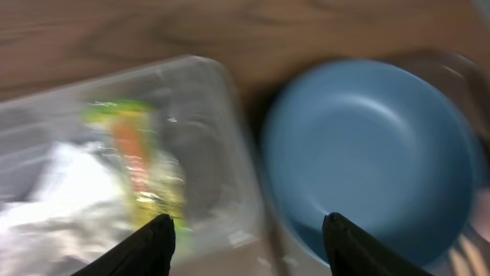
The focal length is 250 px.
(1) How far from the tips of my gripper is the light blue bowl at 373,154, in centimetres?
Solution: approximately 23.1 cm
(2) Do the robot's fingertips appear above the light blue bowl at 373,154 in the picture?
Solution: no
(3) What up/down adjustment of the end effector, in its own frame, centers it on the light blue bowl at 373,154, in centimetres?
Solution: 6.5 cm down
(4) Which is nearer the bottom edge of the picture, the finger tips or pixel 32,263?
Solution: pixel 32,263
